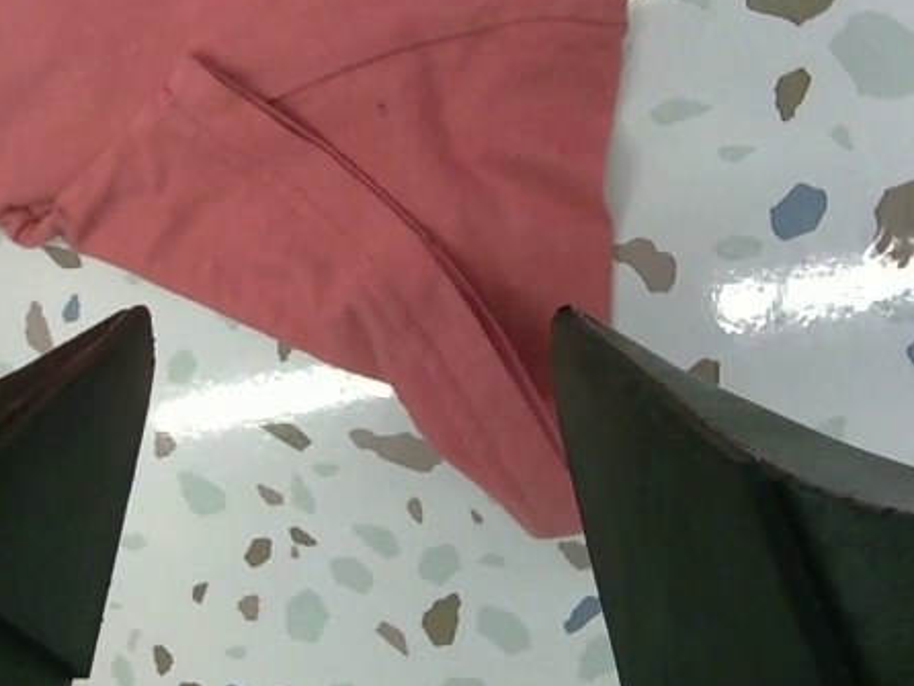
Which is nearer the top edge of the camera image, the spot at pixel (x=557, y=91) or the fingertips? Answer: the spot at pixel (x=557, y=91)
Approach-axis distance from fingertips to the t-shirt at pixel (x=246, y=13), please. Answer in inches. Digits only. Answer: 5.4
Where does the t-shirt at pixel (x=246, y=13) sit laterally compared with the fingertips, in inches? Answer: left by 1.3
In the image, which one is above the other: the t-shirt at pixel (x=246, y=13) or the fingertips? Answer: the t-shirt at pixel (x=246, y=13)
